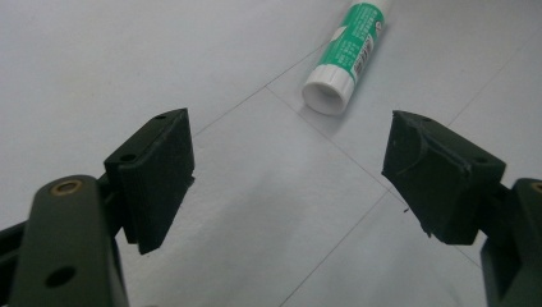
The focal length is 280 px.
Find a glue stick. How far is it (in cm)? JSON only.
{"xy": [345, 54], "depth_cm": 14.8}
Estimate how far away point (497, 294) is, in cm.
6.1
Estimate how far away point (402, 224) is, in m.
0.130
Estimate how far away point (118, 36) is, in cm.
19.5
